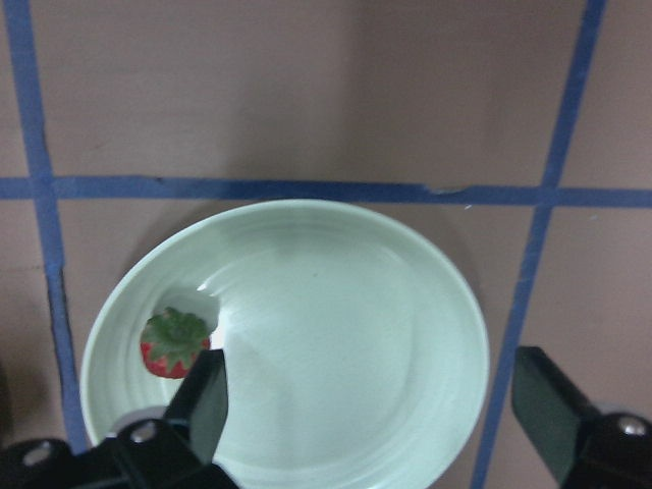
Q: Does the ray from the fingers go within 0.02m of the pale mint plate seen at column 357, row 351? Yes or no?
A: No
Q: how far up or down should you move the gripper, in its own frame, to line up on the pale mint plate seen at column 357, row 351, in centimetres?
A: Move the gripper 3.7cm down.
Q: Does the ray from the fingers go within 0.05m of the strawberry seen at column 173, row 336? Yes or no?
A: No
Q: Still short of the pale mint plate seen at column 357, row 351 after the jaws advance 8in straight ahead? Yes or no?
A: No
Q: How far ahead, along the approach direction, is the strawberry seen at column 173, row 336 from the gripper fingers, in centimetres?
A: That'd be 4.9cm.
